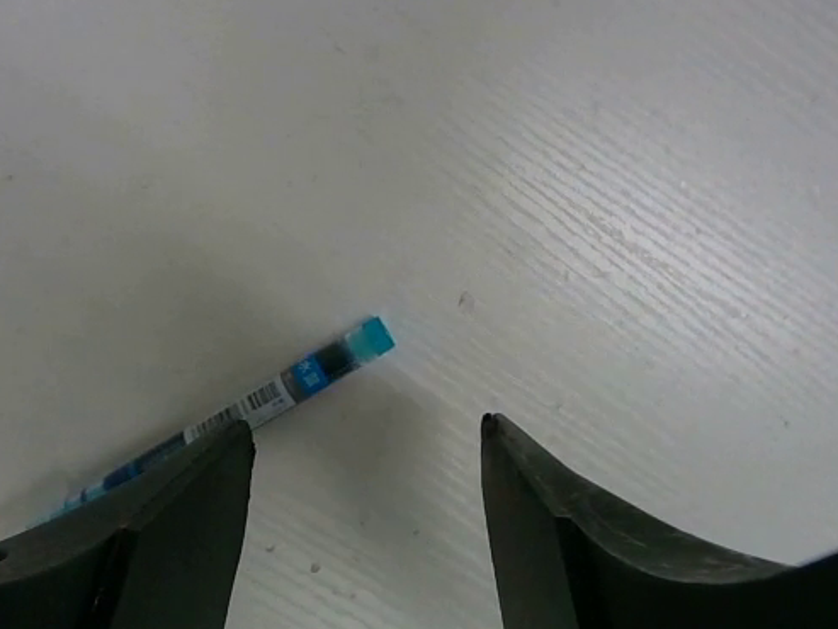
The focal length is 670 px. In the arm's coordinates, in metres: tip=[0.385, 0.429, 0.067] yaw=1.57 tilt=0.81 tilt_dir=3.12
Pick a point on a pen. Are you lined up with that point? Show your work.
Pen: at (288, 386)
Spot straight below the gripper: (366, 407)
Error right in the image ~ -0.020 m
Error up in the image ~ 0.006 m
Image right, in the arm's axes = (cos(yaw), sin(yaw)) = (cos(1.57), sin(1.57)) = (0.001, 1.000)
Image up, in the arm's axes = (-sin(yaw), cos(yaw)) = (-1.000, 0.001)
Move = error right * image right + error up * image up = -0.020 * (0.001, 1.000) + 0.006 * (-1.000, 0.001) = (-0.006, -0.020) m
Goal = tip + move = (0.385, 0.429) + (-0.006, -0.020) = (0.379, 0.409) m
Distance to move = sqrt((-0.006)**2 + (-0.020)**2) = 0.021 m
Lined up (within 0.02 m)? 0.021 >= 0.02, so no
